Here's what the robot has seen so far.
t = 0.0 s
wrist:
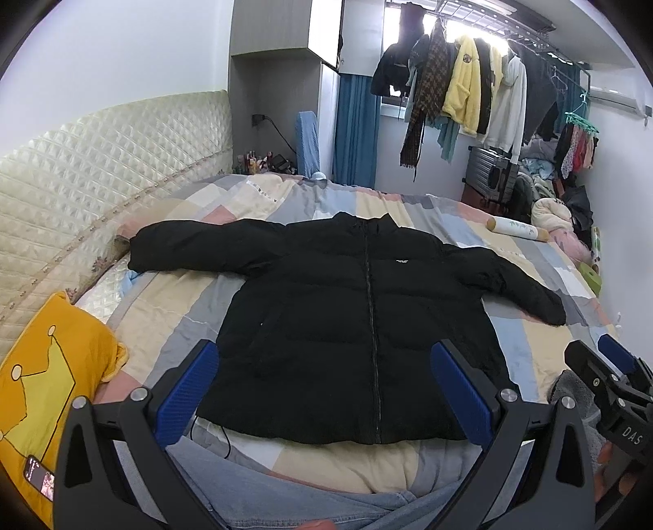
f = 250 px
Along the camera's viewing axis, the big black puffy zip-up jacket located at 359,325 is 44 cm out.
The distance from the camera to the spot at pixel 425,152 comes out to 215 cm.
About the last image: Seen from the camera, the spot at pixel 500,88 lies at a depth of 102 cm.
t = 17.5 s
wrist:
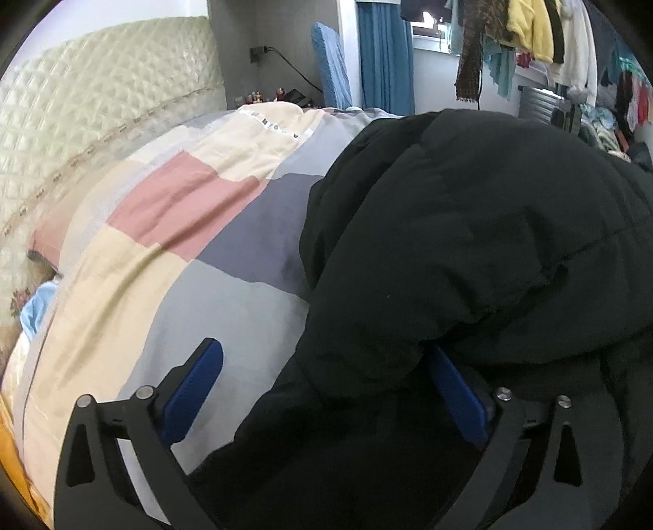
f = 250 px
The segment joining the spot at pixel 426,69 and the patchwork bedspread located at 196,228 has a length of 205 cm.
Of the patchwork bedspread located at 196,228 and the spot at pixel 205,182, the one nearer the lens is the patchwork bedspread located at 196,228.
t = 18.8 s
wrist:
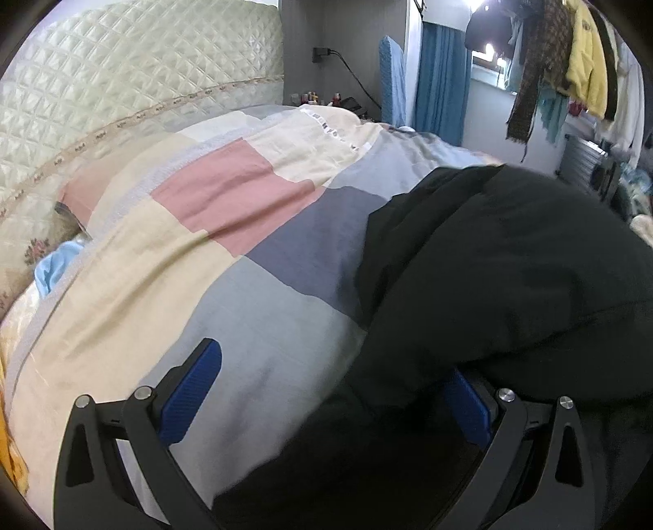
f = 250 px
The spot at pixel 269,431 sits 13 cm from the camera.
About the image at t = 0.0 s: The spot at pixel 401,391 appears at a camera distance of 33 cm.
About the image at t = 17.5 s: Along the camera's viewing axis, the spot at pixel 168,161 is 31 cm out.
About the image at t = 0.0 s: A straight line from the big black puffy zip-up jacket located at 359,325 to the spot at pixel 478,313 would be 30 cm long.
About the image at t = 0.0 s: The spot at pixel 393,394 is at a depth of 32 cm.
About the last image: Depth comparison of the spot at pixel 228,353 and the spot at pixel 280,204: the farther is the spot at pixel 280,204.
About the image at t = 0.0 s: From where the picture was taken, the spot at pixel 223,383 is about 34 cm away.
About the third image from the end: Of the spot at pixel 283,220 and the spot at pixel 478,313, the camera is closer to the spot at pixel 478,313.
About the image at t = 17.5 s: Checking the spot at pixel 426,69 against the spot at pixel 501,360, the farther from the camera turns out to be the spot at pixel 426,69.
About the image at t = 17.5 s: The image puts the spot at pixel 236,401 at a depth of 14 cm.
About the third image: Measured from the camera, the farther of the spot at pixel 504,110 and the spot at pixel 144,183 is the spot at pixel 504,110.
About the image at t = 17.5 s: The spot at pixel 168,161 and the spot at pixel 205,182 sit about 8 cm from each other.
